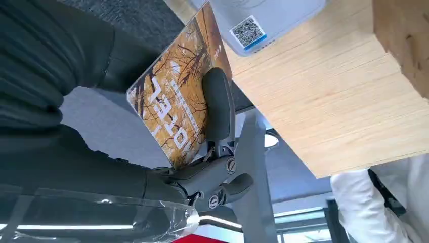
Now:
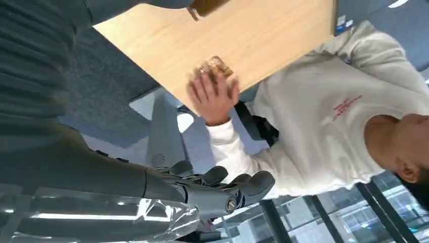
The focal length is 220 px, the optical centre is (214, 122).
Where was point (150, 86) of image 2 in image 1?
[244, 105]
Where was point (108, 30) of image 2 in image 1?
[259, 95]
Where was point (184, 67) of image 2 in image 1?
[329, 134]
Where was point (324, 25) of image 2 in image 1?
out of view
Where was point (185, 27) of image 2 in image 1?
[356, 96]
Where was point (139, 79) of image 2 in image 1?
[236, 97]
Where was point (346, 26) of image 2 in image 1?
out of view
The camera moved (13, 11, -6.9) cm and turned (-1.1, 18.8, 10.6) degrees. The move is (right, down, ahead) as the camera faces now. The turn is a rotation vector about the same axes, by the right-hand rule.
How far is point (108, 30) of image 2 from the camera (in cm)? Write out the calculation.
In image 1: (259, 95)
Lens distortion: small
Corrected for the turn = (259, 95) rotated by (1.1, -18.8, -10.6) degrees = (180, 90)
Disparity in x = 180 - 108 = 72 px
Pixels from centre = 180 - 214 = -34 px
Depth = (focal length * move right - pixels from centre * move ahead) / disparity = (220 * 13 - (-34) * (-6.9)) / 72 = (2860 - 234.6) / 72 = 2625.4 / 72 = 36.5 cm
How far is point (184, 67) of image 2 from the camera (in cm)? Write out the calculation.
In image 1: (329, 134)
Lens distortion: small
Corrected for the turn = (329, 134) rotated by (1.1, -18.8, -10.6) degrees = (248, 116)
Disparity in x = 248 - 184 = 64 px
Pixels from centre = 248 - 214 = 34 px
Depth = (focal length * move right - pixels from centre * move ahead) / disparity = (220 * 13 - 34 * (-6.9)) / 64 = (2860 - (-234.6)) / 64 = 3094.6 / 64 = 48.4 cm
